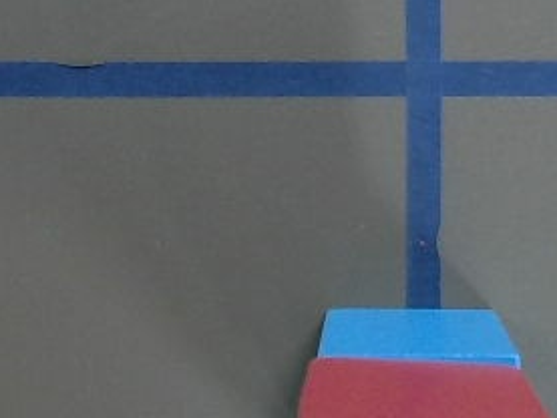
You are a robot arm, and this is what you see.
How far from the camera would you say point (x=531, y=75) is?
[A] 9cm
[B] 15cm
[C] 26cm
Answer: C
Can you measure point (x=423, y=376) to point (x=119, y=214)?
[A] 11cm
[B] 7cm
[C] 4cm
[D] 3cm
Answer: A
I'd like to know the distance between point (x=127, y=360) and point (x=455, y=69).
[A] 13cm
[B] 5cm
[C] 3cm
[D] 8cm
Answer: A
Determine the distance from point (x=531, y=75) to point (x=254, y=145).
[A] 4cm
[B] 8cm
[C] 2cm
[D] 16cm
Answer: B
